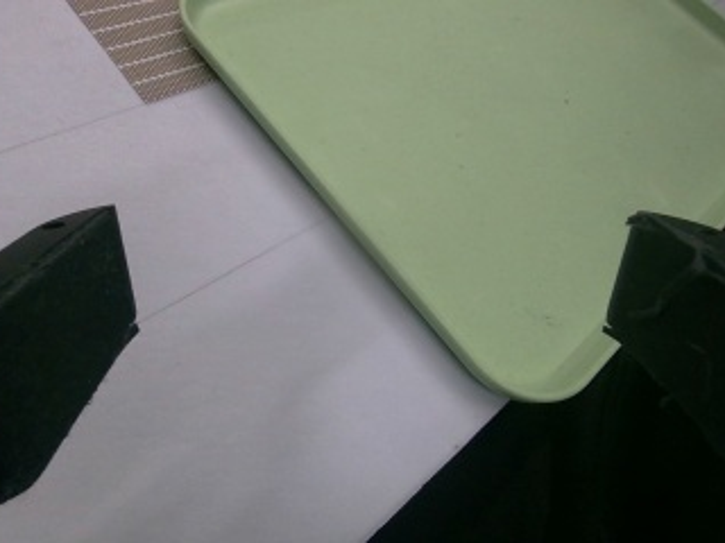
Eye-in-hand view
Does the gap between the lens and the spot at pixel (261, 378) exceed 400 millimetres?
=> No.
Do you think the spot at pixel (395, 89) or the spot at pixel (309, 426) is closer to the camera?
=> spot at pixel (309, 426)
How far back from the lens is the spot at pixel (313, 218)? Measure in mm. Digits only.
=> 216
Checking: how far is the spot at pixel (535, 168) from my camera right now? Measure in mm. Digits only.
=> 267
I'm wondering how far the spot at pixel (395, 89) is from the spot at pixel (535, 168). Measure in mm. Digits only.
=> 86
Less than 80 millimetres from the camera: is that where the spot at pixel (433, 433) is?
=> No.
Is the spot at pixel (454, 444) in excess of 100 millimetres from the lens?
=> Yes.
